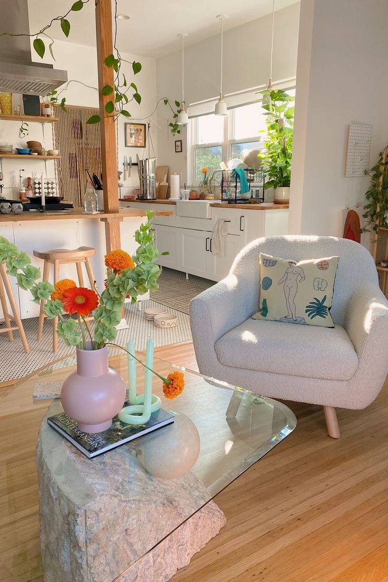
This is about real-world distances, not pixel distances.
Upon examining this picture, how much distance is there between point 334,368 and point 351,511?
519 mm

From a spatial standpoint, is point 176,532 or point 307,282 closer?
point 176,532

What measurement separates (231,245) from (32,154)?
265 cm

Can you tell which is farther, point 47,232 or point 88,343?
point 47,232

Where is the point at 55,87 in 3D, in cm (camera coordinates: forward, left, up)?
(390, 115, 170)

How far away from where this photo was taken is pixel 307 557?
1.40 meters

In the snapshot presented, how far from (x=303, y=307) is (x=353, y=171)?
2164 millimetres

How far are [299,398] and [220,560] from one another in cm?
76

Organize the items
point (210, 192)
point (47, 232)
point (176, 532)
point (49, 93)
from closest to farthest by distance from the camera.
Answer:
1. point (176, 532)
2. point (47, 232)
3. point (49, 93)
4. point (210, 192)

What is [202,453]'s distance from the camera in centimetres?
122

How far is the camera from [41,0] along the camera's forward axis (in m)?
4.34

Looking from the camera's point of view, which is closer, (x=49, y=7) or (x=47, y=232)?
(x=47, y=232)

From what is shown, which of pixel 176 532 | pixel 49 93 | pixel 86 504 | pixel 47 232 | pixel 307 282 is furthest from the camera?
pixel 49 93

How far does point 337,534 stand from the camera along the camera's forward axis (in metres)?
1.48

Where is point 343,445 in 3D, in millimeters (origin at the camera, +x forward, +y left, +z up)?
(1989, -636, -657)

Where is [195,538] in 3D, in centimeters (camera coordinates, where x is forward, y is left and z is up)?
(141, 0, -75)

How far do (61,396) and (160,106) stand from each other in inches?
235

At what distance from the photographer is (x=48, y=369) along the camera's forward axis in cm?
171

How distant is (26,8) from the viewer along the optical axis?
3.81 metres

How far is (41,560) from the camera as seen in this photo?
1029 millimetres

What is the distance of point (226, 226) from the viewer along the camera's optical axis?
4.48 meters

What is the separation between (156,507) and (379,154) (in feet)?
12.6

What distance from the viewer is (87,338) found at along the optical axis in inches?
51.4
